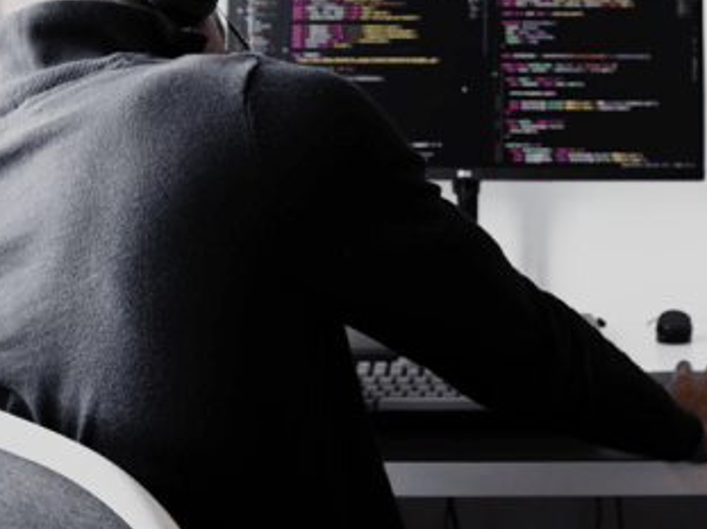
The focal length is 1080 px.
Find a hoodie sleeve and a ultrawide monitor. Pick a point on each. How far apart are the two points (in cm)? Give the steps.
Hoodie sleeve: at (442, 275), depth ≈ 87.8 cm
Ultrawide monitor: at (501, 60), depth ≈ 163.9 cm
Gap across the image ≈ 22.9 cm
Depth gap = 163.9 - 87.8 = 76.1 cm
Straight-line distance = sqrt(gap across the image^2 + depth gap^2) = sqrt(22.9^2 + 76.1^2) = 79.5 cm
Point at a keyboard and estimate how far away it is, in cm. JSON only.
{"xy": [408, 389], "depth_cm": 117.8}
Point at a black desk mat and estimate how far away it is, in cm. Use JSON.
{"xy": [526, 443], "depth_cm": 112.5}
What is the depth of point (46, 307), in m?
0.811
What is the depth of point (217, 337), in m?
0.811
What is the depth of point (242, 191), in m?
0.816
